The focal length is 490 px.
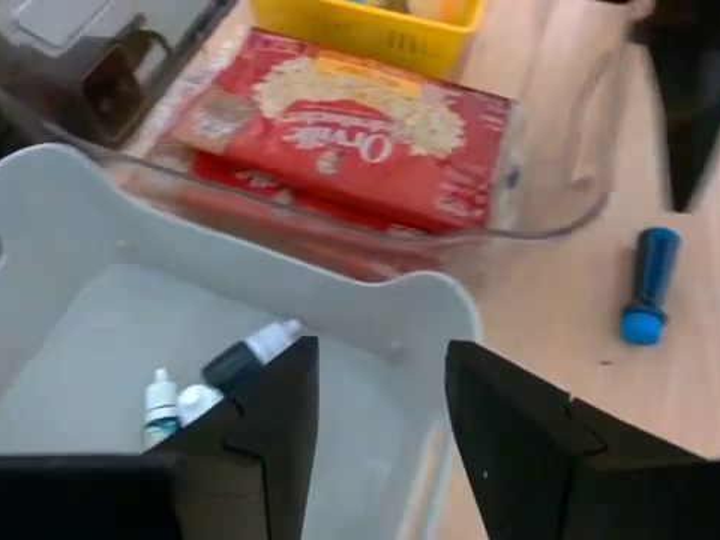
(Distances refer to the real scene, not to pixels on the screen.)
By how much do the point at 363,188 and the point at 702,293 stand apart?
0.619 feet

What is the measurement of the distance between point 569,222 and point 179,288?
8.56 inches

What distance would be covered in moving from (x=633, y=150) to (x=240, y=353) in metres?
0.270

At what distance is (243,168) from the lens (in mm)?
236

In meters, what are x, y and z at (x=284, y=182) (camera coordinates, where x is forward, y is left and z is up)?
(0.234, 0.037, 0.043)

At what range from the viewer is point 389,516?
0.200m

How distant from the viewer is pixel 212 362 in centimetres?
21.1

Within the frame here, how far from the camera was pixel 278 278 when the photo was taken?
8.13 inches

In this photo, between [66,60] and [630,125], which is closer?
[66,60]

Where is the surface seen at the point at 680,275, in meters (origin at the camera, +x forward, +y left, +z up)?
(0.267, -0.171, -0.003)

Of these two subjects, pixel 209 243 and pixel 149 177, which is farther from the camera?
pixel 149 177

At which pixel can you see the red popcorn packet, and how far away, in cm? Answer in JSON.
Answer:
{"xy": [354, 128], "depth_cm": 24.4}

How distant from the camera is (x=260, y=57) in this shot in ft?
0.887

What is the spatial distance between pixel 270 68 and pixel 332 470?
210 millimetres

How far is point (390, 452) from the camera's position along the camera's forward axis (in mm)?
212

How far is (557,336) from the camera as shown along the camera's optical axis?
24.6cm

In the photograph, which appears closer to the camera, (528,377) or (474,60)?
(528,377)

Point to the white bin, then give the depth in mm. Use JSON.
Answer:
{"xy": [32, 270], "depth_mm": 206}

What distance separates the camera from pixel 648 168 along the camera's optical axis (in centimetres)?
30.5
